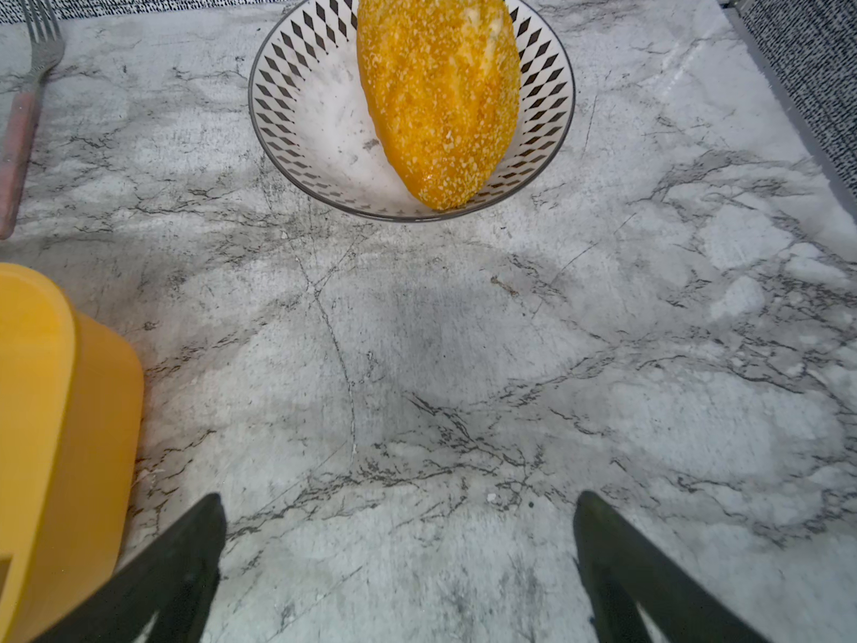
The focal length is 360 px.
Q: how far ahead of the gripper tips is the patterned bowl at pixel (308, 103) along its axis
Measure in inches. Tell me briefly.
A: 9.4 inches in the pointing direction.
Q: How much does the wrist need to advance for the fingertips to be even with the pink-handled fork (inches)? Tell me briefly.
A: 8.0 inches from the fingertips.
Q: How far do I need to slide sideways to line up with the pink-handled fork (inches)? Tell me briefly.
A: About 11.0 inches to the left.
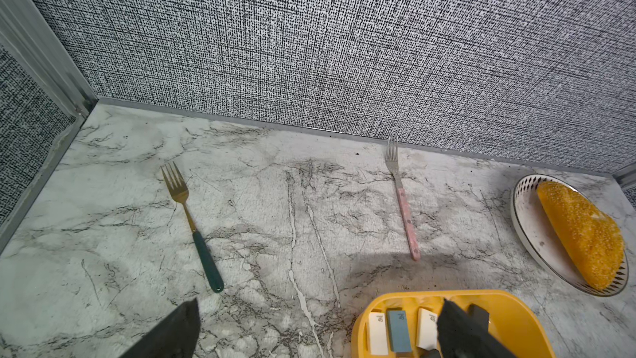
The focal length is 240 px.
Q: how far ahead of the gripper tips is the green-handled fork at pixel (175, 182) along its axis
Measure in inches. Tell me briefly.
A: 10.1 inches in the pointing direction.
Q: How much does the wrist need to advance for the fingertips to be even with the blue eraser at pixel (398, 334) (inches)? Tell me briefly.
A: 4.9 inches from the fingertips.
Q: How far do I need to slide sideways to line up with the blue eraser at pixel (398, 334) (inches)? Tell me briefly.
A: About 4.2 inches to the right.
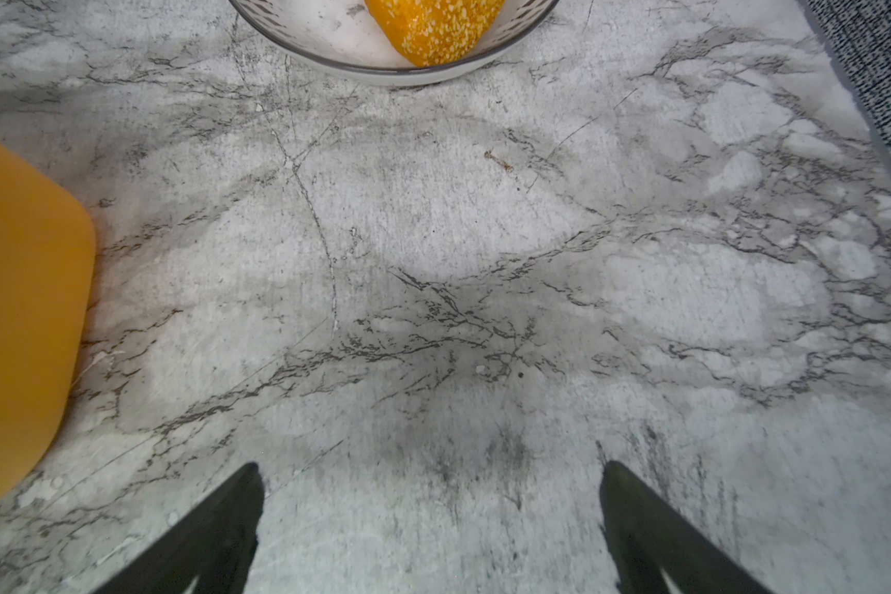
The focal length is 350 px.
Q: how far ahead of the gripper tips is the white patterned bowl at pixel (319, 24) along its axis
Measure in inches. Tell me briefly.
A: 8.0 inches in the pointing direction.
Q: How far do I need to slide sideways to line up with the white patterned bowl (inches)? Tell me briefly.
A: About 2.9 inches to the left.
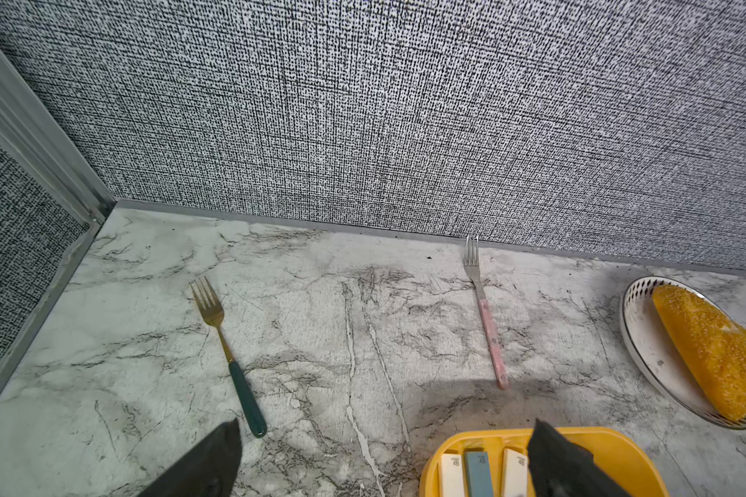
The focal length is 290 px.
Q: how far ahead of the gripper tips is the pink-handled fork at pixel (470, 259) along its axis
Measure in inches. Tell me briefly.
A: 13.9 inches in the pointing direction.
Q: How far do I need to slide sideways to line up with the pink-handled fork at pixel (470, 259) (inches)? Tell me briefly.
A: About 5.6 inches to the right.
